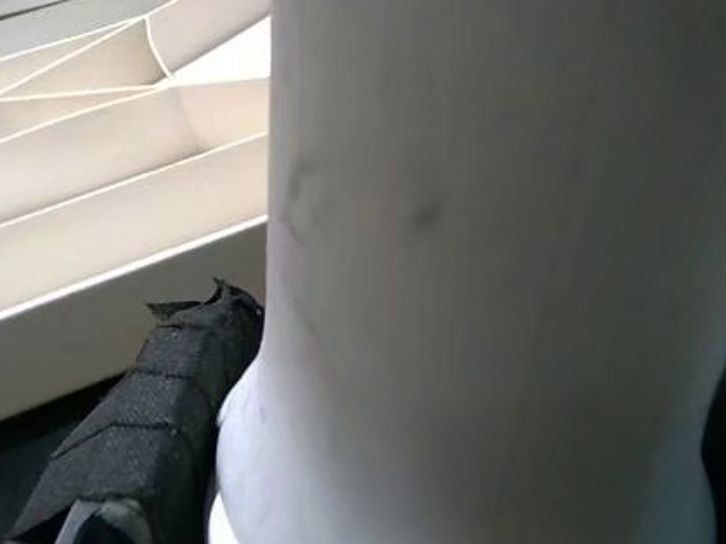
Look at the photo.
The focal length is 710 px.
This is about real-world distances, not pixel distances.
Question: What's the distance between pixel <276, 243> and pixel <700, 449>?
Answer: Roughly 4.5 centimetres

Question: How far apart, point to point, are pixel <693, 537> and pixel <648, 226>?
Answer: Roughly 3.2 centimetres

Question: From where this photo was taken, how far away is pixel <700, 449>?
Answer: Roughly 6.7 centimetres

